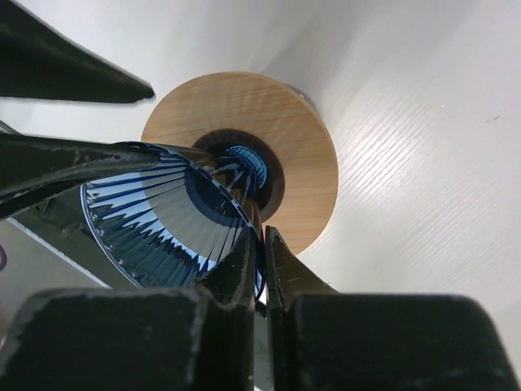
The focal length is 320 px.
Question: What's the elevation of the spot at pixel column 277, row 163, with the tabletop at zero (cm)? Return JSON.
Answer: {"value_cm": 14.2}

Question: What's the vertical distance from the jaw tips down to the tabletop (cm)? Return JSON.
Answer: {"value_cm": 18.1}

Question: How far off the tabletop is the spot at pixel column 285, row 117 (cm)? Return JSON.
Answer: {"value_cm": 14.2}

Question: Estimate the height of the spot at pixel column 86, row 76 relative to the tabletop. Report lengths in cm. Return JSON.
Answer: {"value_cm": 20.8}

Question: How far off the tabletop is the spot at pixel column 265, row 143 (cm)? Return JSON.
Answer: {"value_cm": 14.2}

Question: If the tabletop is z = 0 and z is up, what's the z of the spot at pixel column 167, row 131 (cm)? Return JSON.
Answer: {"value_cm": 14.0}

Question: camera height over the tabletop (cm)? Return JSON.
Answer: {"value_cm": 30.8}

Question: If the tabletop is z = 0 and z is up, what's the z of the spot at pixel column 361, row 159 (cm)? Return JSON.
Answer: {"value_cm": 0.0}

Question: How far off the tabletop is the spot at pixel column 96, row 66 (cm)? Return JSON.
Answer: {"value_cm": 20.4}

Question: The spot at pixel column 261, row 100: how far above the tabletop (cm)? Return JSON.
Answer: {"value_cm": 14.2}

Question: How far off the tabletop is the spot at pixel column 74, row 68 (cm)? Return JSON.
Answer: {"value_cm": 21.3}

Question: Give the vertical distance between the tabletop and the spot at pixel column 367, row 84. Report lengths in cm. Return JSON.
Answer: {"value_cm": 0.0}

